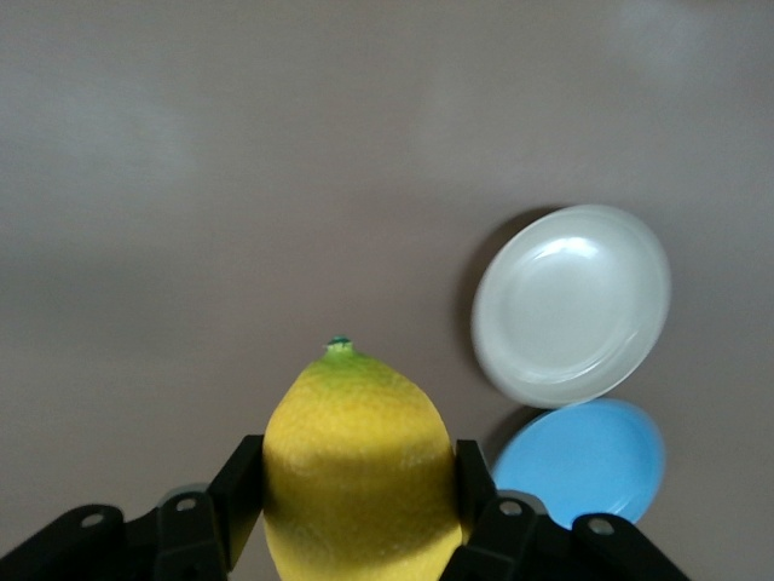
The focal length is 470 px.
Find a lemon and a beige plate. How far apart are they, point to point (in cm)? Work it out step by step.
Lemon: at (359, 465), depth ≈ 12.1 cm
Beige plate: at (571, 304), depth ≈ 46.3 cm
Offset in the image plane ≈ 19.0 cm
Depth offset = 46.3 − 12.1 = 34.2 cm
Total distance = √(offset in the image plane² + depth offset²) = √(19.0² + 34.2²) = 39.1 cm
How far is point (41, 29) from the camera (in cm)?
34.0
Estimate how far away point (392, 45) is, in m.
0.382
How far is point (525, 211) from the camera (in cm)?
43.7
